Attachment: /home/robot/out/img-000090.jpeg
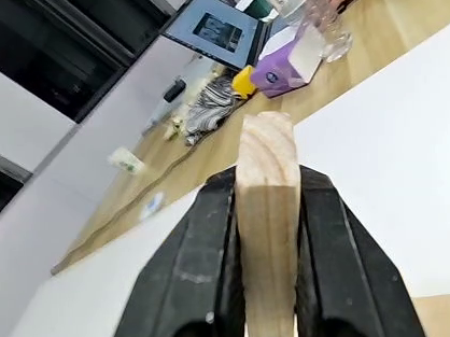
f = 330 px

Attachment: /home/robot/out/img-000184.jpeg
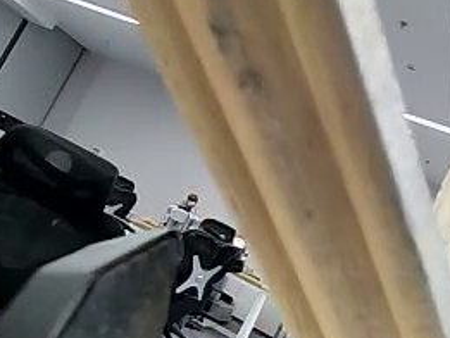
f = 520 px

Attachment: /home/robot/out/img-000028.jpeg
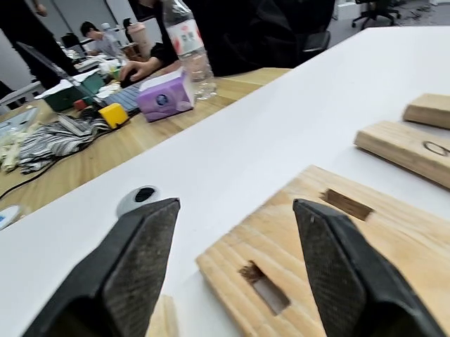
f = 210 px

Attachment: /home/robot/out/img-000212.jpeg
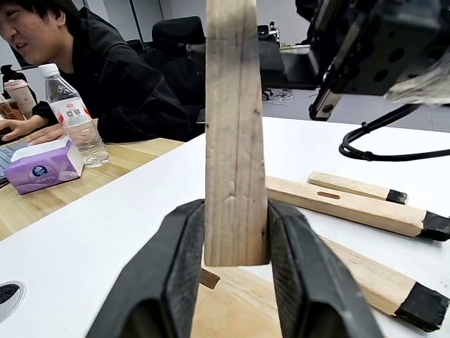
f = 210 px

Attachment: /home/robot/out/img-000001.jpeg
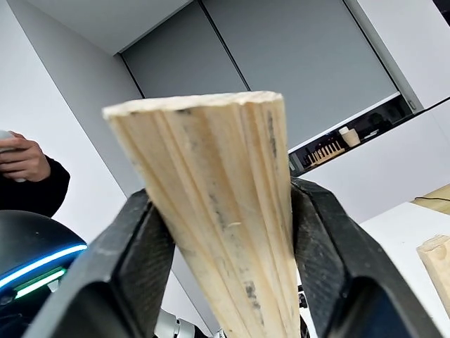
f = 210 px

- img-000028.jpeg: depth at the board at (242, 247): 158 millimetres
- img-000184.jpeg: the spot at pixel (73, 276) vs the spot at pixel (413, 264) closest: the spot at pixel (73, 276)
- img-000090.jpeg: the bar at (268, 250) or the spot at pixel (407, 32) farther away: the spot at pixel (407, 32)
